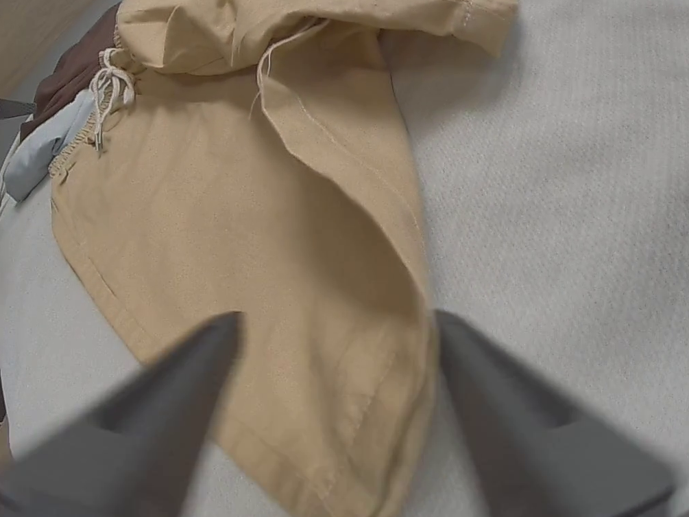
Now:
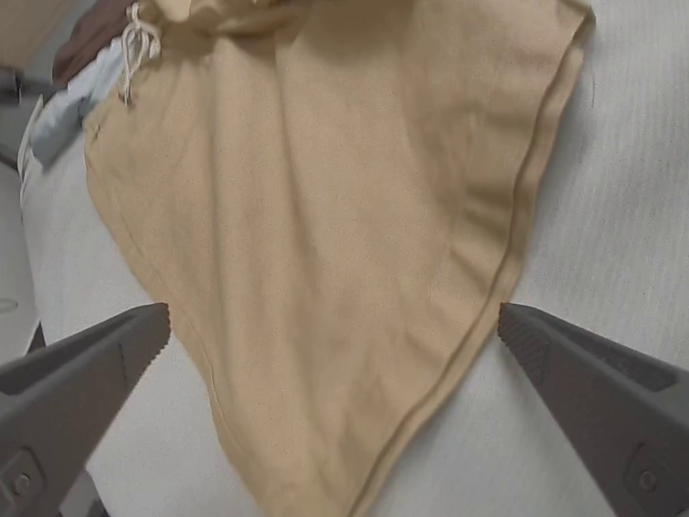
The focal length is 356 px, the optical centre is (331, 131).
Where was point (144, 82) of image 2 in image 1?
[116, 126]
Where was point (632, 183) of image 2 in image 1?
[605, 331]
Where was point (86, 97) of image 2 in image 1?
[61, 138]
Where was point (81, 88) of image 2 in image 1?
[57, 128]
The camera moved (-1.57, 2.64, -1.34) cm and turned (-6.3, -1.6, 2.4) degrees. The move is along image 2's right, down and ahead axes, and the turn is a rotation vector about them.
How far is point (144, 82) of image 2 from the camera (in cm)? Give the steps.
Match in image 1: (116, 126)
Lens distortion: too large to triangulate
Estimated depth ≈ 36.1 cm
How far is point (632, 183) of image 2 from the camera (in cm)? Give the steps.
Match in image 1: (605, 331)
Lens distortion: too large to triangulate
Estimated depth ≈ 9.1 cm
